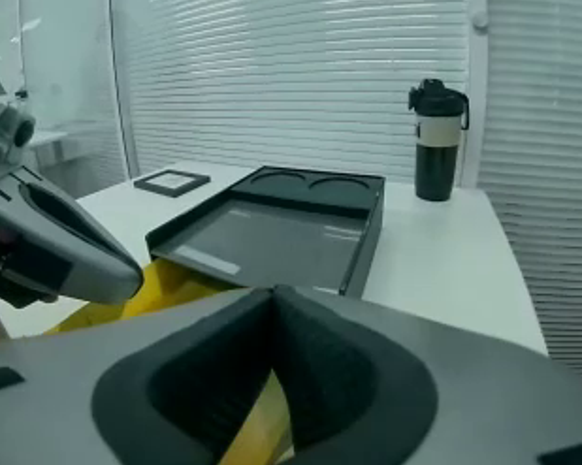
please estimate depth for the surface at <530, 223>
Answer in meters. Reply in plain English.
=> Relative to the camera, the surface at <530, 223> sits at a depth of 0.51 m.
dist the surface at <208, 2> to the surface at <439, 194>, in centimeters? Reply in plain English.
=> The surface at <208, 2> and the surface at <439, 194> sit about 70 cm from each other.
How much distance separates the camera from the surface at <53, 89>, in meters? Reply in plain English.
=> From the viewpoint of this photo, the surface at <53, 89> is 1.03 m away.
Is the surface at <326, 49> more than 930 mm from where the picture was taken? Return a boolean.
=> False
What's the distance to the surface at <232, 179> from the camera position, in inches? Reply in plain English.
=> The z-distance from the camera to the surface at <232, 179> is 25 in.
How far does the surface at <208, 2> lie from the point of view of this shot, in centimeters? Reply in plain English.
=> The camera sees the surface at <208, 2> at a depth of 54 cm.
